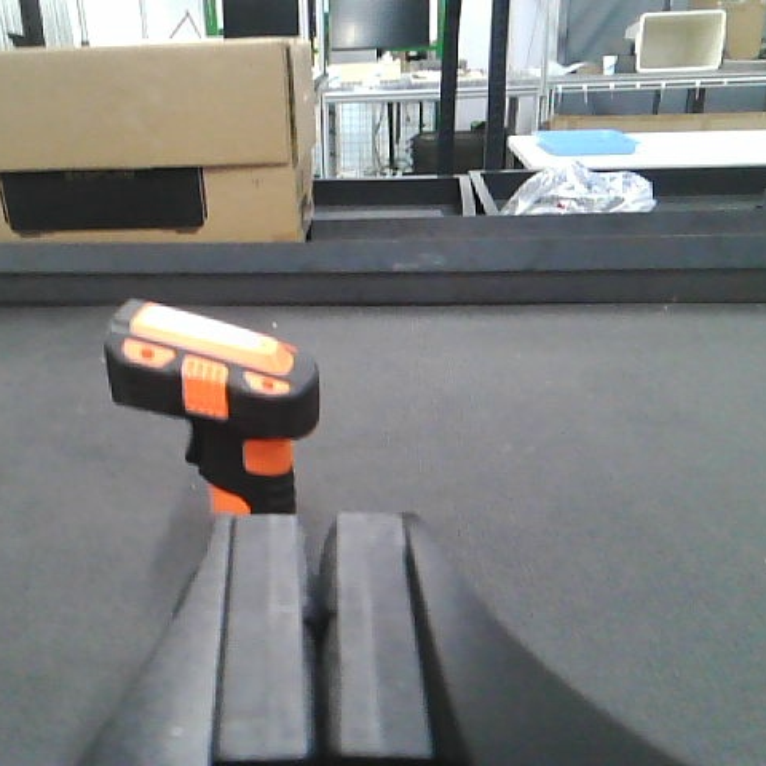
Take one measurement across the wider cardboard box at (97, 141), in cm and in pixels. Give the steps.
True span ≈ 21.9 cm
Edge pixels: (94, 48), (102, 239)
Span in pixels = √((102 - 94)² + (239 - 48)²) = 191 px
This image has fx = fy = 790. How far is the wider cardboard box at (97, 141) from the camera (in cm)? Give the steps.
Depth = focal length · true span / span in pixels = 790 · 21.9 / 191 = 90.6 cm
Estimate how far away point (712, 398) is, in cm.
68.9
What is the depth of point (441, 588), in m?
0.10
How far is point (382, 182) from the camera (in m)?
1.67
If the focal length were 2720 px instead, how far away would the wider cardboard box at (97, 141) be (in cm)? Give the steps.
Depth = focal length · true span / span in pixels = 2720 · 21.9 / 191 = 311.9 cm
